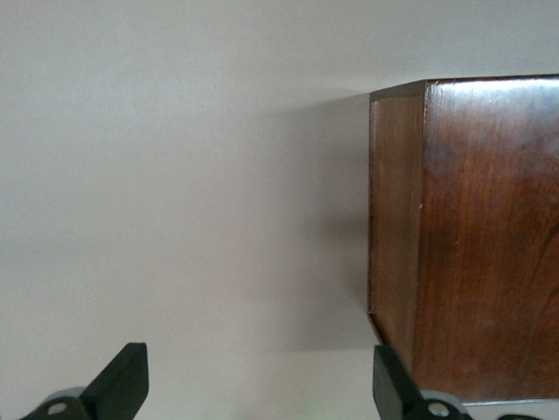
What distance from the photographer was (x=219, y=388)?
65.4cm

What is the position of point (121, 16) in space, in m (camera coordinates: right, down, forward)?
(-0.211, -0.258, 0.519)

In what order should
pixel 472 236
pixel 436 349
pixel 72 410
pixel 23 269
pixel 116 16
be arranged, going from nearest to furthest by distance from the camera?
pixel 72 410 → pixel 472 236 → pixel 436 349 → pixel 116 16 → pixel 23 269

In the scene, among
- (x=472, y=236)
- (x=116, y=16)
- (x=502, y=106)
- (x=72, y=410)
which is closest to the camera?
(x=72, y=410)

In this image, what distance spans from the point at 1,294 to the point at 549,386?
77.0 cm

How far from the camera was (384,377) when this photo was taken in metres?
0.133

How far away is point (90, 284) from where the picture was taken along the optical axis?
608mm

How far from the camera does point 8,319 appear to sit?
2.038 feet

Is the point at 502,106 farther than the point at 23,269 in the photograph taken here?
No

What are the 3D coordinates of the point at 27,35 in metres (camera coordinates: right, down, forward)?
(-0.339, -0.235, 0.524)

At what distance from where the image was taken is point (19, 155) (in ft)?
1.841

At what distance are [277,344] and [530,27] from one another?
23.48 inches

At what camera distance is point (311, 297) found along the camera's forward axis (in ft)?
2.014

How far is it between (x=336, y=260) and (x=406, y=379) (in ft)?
1.580

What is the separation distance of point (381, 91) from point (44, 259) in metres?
0.556

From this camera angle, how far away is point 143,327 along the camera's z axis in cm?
62.6

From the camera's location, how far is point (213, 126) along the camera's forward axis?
553mm

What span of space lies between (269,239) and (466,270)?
29.5 centimetres

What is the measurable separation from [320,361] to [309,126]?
1.269 ft

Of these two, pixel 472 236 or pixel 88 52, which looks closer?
pixel 472 236

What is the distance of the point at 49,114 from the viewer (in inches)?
21.59

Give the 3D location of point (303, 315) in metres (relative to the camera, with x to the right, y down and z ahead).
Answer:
(0.040, 0.171, 0.621)

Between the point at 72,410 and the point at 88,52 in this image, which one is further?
the point at 88,52
